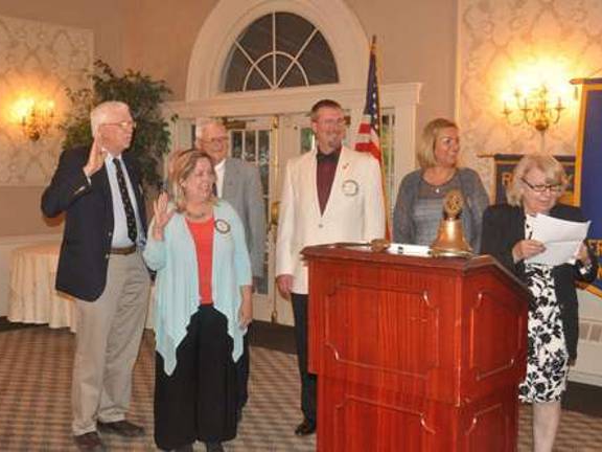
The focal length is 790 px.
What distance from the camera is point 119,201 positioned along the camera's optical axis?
382cm

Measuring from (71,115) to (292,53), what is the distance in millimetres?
2573

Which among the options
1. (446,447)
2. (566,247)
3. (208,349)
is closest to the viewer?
(446,447)

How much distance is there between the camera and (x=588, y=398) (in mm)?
5122

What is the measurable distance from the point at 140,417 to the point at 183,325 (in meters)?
1.34

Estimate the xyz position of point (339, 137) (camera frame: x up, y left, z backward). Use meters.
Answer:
(0.44, -0.19, -3.89)

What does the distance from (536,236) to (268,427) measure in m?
2.09

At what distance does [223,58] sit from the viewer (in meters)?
8.01

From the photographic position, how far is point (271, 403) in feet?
15.8

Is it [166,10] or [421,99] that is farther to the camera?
[166,10]

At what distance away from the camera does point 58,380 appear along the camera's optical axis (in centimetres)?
537

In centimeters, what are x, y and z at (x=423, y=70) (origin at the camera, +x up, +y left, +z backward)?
(125, -99, -635)

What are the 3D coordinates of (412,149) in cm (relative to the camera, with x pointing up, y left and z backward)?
(62, -90, -637)

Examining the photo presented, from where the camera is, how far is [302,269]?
12.9 feet

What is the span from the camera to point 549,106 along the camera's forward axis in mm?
5589

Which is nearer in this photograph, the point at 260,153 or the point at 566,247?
the point at 566,247

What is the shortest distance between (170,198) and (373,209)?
1017 mm

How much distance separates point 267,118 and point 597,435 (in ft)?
14.8

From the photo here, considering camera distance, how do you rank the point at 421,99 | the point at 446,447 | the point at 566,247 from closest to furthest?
the point at 446,447 → the point at 566,247 → the point at 421,99

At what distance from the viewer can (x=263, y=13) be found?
7.61m

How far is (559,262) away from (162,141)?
6067 millimetres

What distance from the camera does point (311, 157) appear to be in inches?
158
